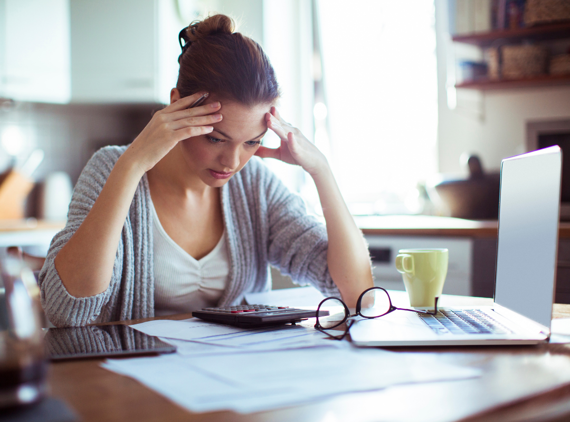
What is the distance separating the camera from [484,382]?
531mm

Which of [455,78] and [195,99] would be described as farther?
[455,78]

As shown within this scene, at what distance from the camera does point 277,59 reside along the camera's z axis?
136 inches

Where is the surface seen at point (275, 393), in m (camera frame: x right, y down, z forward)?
(-0.01, 0.18, 0.49)

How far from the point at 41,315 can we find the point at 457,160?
2287 mm

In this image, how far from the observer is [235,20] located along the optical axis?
124 cm

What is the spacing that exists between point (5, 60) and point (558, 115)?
299 cm

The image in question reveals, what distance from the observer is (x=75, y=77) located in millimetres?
3117

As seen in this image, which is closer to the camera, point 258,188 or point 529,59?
point 258,188

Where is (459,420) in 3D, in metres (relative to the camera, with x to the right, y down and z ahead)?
(0.15, 0.18, 0.43)

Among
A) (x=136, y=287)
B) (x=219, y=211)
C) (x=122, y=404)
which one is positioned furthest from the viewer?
(x=219, y=211)

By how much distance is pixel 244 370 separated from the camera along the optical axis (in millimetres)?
567

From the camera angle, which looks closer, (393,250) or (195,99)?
(195,99)

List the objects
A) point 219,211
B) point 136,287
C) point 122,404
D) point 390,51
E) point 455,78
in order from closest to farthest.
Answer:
point 122,404 → point 136,287 → point 219,211 → point 455,78 → point 390,51

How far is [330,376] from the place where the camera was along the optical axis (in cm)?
55

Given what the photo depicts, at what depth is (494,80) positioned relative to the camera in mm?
2516

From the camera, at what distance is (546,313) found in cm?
67

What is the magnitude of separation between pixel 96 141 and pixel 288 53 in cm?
145

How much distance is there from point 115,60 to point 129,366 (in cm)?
296

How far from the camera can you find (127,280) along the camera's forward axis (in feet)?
3.69

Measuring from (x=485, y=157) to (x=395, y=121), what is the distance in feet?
2.18

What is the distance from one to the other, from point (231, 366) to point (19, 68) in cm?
291

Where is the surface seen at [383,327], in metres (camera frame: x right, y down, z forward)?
(0.15, 0.18, 0.77)
